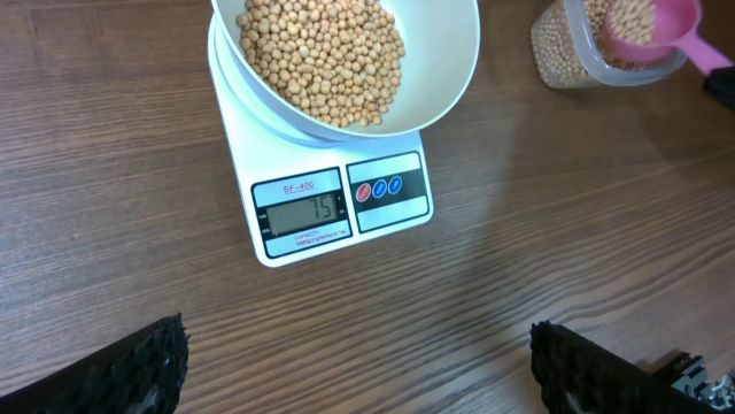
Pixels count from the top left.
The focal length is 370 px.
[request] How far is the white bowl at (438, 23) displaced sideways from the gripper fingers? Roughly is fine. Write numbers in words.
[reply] Right fifty millimetres.
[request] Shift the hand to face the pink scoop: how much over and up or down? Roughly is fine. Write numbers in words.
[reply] Right two hundred eighty millimetres, up seventy-nine millimetres.
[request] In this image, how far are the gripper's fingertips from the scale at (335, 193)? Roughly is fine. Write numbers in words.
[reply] One hundred ninety-seven millimetres.
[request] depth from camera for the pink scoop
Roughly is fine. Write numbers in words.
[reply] Three hundred thirty-four millimetres.
